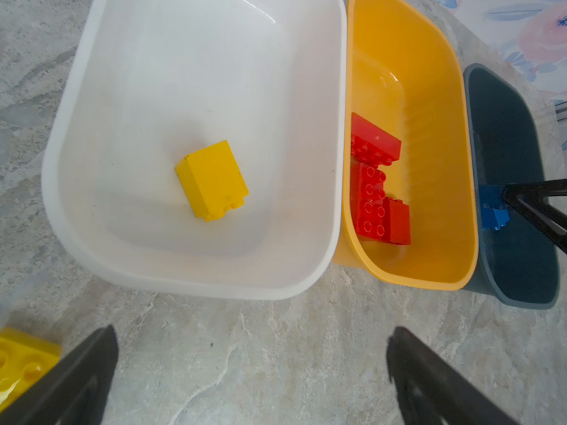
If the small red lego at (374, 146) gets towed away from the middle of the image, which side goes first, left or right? Right
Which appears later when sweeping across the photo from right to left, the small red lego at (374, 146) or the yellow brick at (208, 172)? The yellow brick
